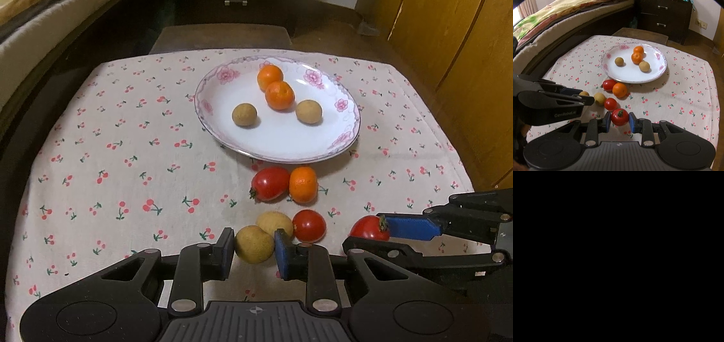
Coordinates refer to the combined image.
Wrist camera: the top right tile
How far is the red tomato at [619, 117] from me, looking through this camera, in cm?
13.1
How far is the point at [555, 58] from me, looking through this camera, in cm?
33.3
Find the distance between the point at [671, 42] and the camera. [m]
0.838
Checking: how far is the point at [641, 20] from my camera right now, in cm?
80.8
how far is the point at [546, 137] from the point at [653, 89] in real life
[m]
0.230
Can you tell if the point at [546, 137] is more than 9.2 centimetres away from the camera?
No
